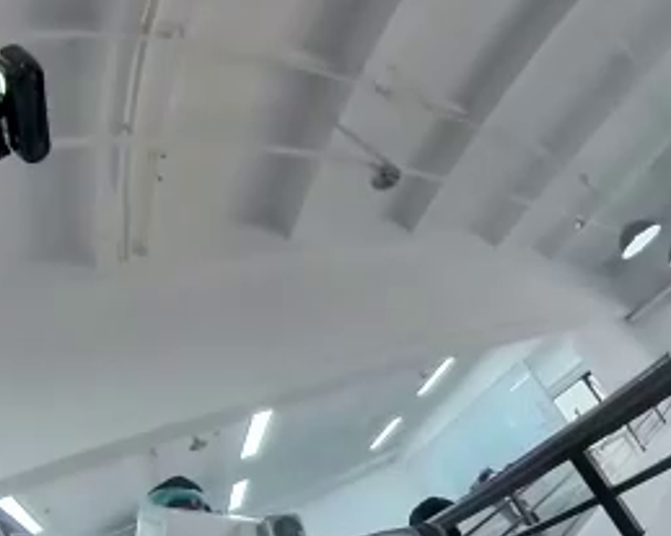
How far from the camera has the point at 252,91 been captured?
3.089 metres

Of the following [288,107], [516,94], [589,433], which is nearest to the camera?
[589,433]

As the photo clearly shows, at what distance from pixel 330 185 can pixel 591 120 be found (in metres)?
3.486

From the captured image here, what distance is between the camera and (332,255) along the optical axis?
4326 millimetres

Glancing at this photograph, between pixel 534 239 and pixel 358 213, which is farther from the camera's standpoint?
pixel 534 239

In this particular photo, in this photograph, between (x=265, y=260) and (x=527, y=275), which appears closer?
(x=265, y=260)

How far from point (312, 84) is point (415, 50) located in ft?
3.186

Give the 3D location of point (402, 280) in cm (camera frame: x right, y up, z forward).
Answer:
(76.0, -13.3, 459.8)

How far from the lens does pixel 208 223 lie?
3.697 m

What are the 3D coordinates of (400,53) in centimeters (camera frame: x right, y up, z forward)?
(44.7, 186.0, 342.3)

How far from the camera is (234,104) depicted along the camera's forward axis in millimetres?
3088

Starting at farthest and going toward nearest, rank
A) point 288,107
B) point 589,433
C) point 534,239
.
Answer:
point 534,239 > point 288,107 > point 589,433

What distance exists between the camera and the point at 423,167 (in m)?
4.551

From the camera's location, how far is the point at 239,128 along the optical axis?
3.242m

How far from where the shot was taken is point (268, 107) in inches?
127.26

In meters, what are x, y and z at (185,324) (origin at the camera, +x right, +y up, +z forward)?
(-1.198, -0.399, 3.229)

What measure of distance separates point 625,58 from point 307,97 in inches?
155.58

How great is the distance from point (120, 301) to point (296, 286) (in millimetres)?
1523

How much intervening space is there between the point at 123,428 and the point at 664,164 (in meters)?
8.124

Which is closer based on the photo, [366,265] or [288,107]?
[288,107]

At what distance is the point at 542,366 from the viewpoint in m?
6.600

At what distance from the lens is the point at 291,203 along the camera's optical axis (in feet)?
12.740

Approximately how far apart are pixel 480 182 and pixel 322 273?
2.455 metres
